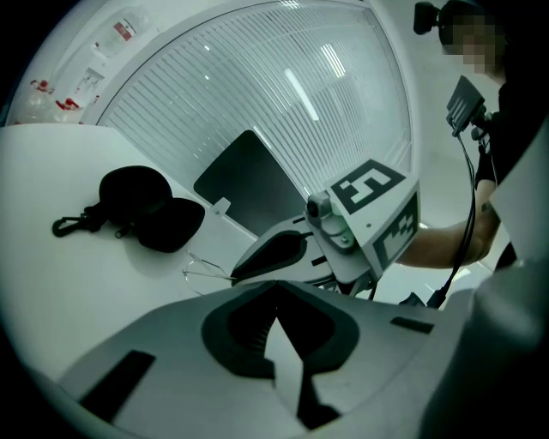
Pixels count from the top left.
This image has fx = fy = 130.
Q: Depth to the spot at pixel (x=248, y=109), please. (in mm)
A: Roughly 306mm.
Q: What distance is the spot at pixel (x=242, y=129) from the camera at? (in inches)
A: Looks like 13.0in.
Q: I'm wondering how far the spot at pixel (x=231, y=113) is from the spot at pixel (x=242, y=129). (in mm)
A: approx 57mm
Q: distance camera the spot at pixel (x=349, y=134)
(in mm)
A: I'd estimate 487mm.
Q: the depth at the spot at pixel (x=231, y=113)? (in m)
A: It's roughly 0.294m from the lens.
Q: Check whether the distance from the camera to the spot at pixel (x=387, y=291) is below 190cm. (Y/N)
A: Y
